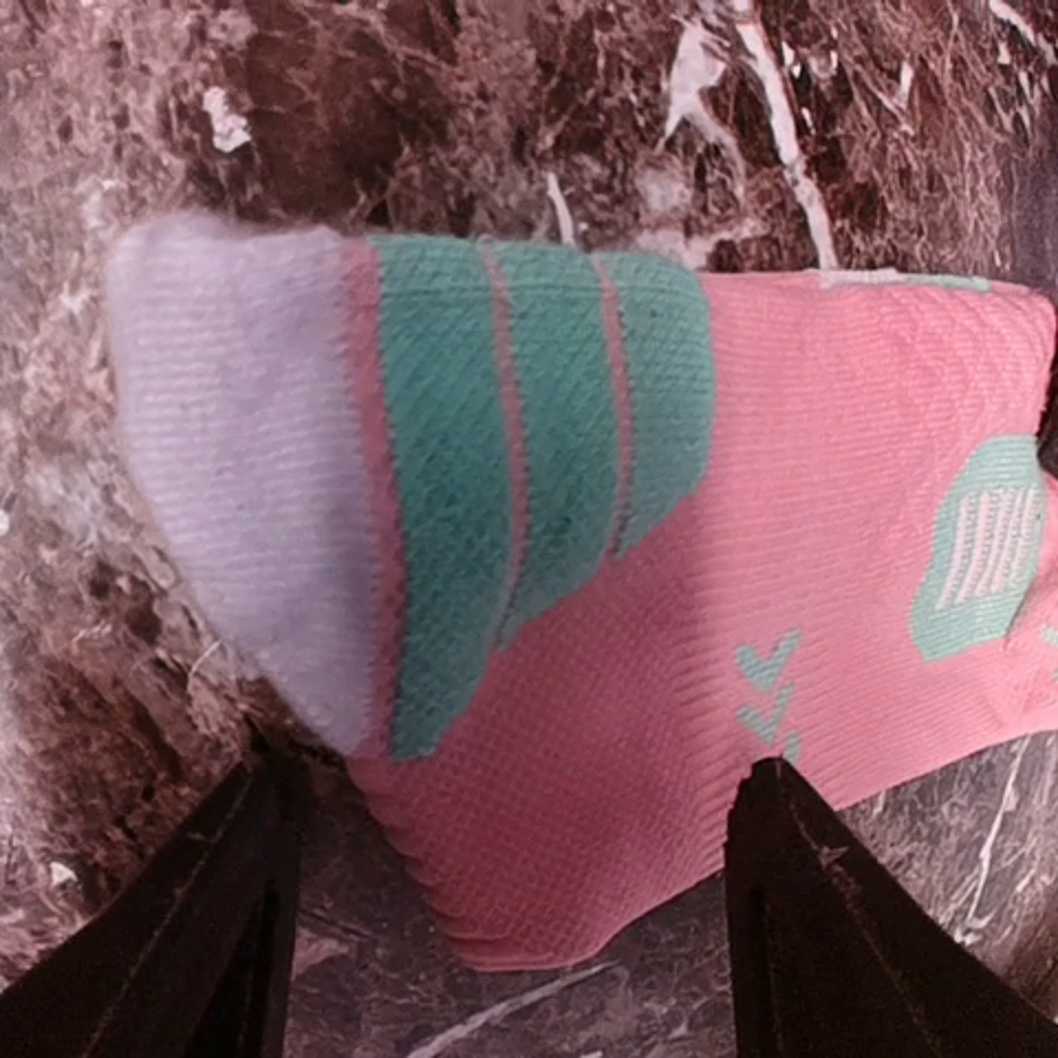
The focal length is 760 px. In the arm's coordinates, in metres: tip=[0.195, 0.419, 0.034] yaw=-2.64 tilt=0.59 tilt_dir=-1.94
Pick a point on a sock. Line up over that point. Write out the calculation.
Sock: pixel (576, 534)
Going straight down, the gripper lands at: (487, 770)
Error right in the picture ≈ 0.011 m
Error up in the picture ≈ 0.028 m
Picture right, in the arm's axes = (cos(yaw), sin(yaw)) = (cos(-2.64), sin(-2.64)) = (-0.877, -0.481)
Picture up, in the arm's axes = (-sin(yaw), cos(yaw)) = (0.481, -0.877)
Move = error right × picture right + error up × picture up = 0.011 × (-0.877, -0.481) + 0.028 × (0.481, -0.877) = (0.004, -0.030) m
Target = tip + move = (0.195, 0.419) + (0.004, -0.030) = (0.199, 0.389) m
Length of the move = √(0.004² + (-0.030)²) = 0.030 m
Already lined up (within 0.02 m)? 0.030 ≥ 0.02, so no
